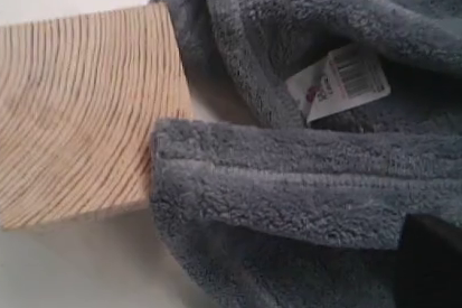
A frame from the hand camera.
> Compared with panning right, does panning the camera left carry more or less chance of the wooden cube at (x=76, y=111) blocking the middle of the view?
[a] more
[b] less
a
> To slide the wooden cube at (x=76, y=111) toward the centre of the photo, which side of it should I push, left or right?
[a] right
[b] left
b
